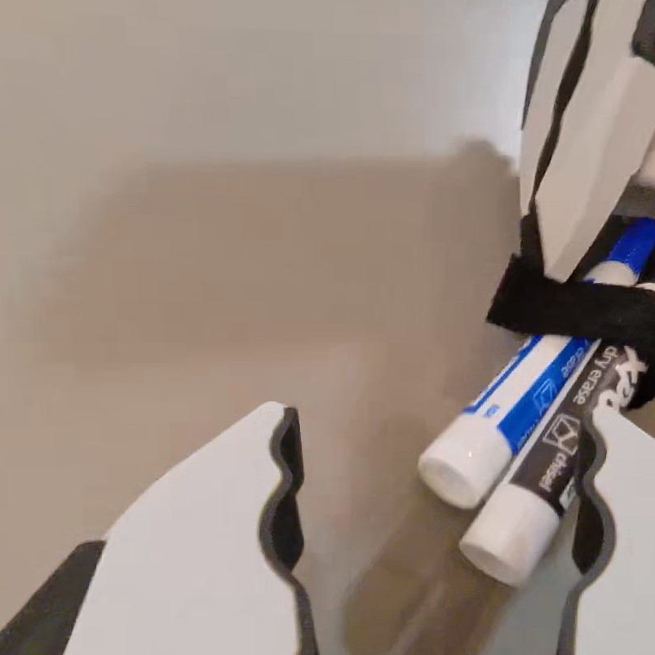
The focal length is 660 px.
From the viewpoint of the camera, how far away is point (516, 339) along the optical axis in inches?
8.28

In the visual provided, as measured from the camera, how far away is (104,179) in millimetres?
226

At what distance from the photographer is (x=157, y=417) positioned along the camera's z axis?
0.187 m

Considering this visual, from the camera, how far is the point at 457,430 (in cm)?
15.6

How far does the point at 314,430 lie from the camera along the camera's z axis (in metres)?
0.188

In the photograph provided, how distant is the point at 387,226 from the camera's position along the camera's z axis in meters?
0.228

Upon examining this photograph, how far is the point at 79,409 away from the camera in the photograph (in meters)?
0.186

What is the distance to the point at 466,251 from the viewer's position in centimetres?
22.7
